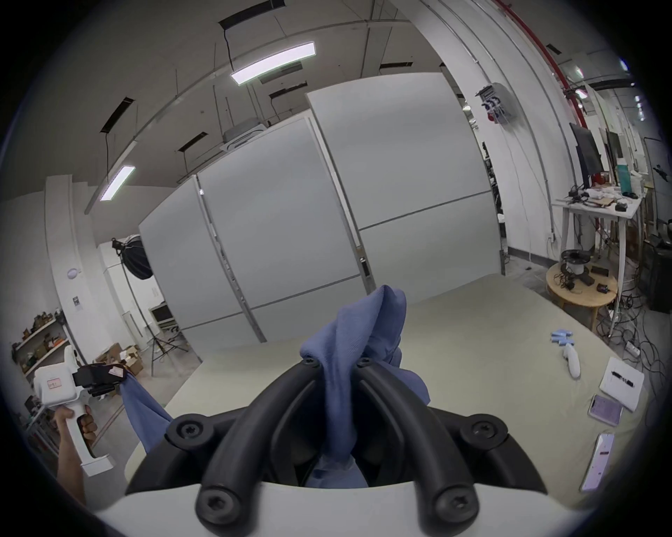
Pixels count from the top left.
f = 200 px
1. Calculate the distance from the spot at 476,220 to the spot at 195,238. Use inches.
around 89.4 inches
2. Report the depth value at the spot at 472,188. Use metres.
around 1.215 metres
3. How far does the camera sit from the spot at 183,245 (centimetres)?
around 140.6 centimetres
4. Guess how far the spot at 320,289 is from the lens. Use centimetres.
around 146.7 centimetres
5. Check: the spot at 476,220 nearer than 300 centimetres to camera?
yes
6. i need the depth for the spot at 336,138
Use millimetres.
around 1171 millimetres
